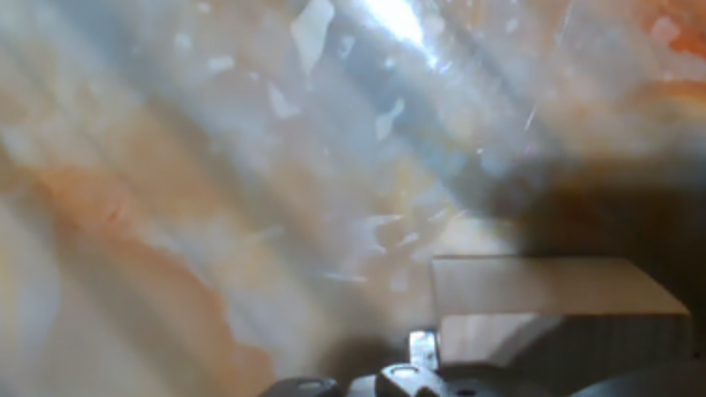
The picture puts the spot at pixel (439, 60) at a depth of 21.1 cm.
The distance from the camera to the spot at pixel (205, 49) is 21.7 cm.
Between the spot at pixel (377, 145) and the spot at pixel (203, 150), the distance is 4.5 cm.
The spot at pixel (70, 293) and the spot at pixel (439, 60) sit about 11.4 cm from each other.
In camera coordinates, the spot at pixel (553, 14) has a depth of 20.6 cm.
